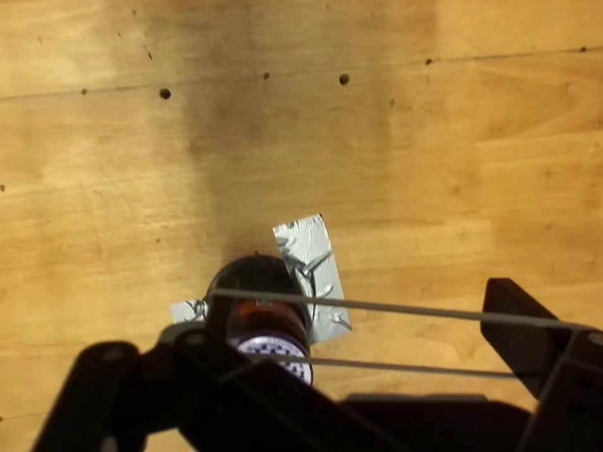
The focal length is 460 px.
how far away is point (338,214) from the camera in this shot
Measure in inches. 17.3
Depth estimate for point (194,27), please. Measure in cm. 38.4
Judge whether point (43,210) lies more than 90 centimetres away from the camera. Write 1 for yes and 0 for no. 0
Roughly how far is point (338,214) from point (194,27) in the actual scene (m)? 0.207
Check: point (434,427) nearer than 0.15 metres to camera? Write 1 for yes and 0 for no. 1
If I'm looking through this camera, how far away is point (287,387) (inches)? 3.5
